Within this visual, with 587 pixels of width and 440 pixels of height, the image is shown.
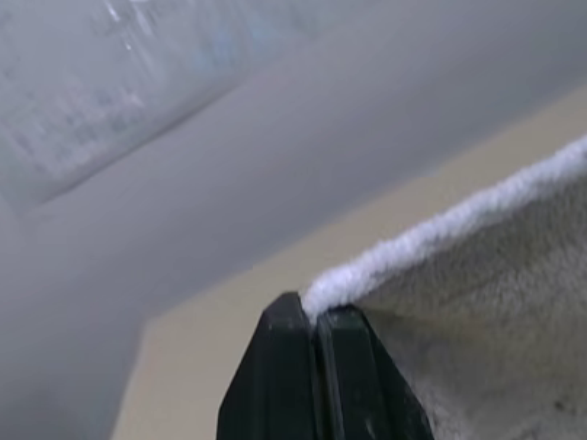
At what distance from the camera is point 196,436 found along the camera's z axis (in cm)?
54.5

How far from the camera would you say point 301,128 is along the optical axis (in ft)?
3.381

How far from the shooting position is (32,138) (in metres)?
1.056

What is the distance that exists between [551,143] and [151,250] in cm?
73.2

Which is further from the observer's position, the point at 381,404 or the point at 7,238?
the point at 7,238

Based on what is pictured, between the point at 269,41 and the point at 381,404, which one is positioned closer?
the point at 381,404

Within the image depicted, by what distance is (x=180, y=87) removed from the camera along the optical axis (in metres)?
1.022

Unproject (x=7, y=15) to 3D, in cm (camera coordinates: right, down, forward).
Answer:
(-49.9, -35.8, 98.9)

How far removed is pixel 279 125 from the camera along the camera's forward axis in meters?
1.032

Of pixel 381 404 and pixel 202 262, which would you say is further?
pixel 202 262

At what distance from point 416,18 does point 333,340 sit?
3.100 ft

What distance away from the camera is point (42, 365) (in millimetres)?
1223

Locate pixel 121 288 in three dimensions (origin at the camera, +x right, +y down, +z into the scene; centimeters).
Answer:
(-35.4, 14.2, 115.5)

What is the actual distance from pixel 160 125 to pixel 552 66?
67.4cm

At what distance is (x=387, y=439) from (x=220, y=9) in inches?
38.76

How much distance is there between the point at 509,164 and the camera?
28.22 inches

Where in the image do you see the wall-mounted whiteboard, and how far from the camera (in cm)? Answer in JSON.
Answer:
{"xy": [77, 29], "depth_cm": 99.5}

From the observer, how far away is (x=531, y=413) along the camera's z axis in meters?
0.151
